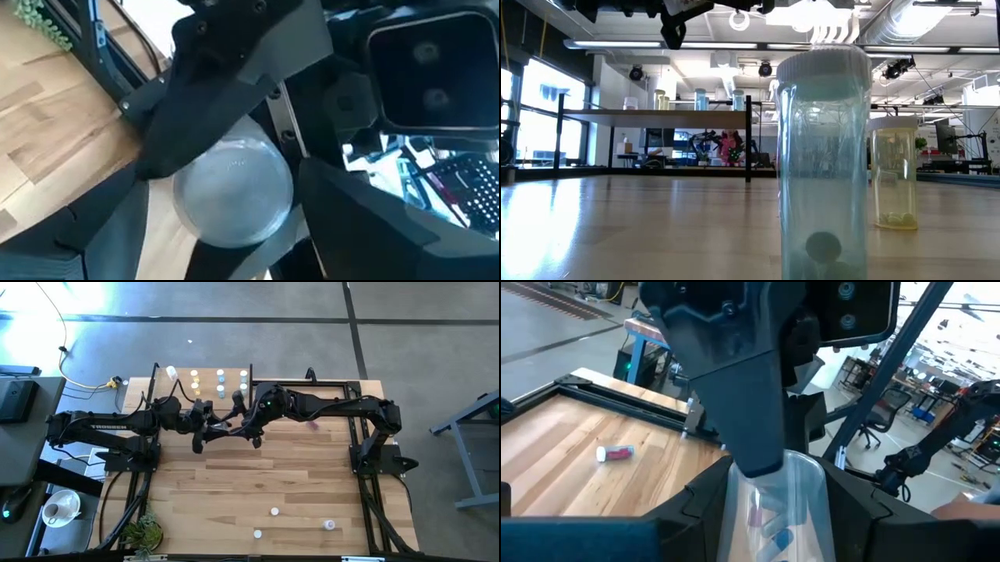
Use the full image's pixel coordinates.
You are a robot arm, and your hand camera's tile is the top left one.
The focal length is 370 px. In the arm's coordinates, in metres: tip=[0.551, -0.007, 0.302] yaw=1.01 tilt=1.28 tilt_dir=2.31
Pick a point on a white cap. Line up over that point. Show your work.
White cap: pixel (235, 188)
Where the gripper would land: (231, 171)
Gap right in the image ≈ 0.003 m
Gap up in the image ≈ -0.004 m
Image right, in the arm's axes = (cos(yaw), sin(yaw)) = (cos(1.01), sin(1.01)) = (0.532, 0.847)
Image up, in the arm's axes = (-sin(yaw), cos(yaw)) = (-0.847, 0.532)
Move = gap right × image right + gap up × image up = 0.003 × (0.532, 0.847) + (-0.004) × (-0.847, 0.532) = (0.005, 0.000) m
Target = tip + move = (0.551, -0.007) + (0.005, 0.000) = (0.556, -0.007) m
Distance to move = √(0.005² + 0.000²) = 0.005 m
Lined up already (within 0.02 m)? 0.005 < 0.02, so yes
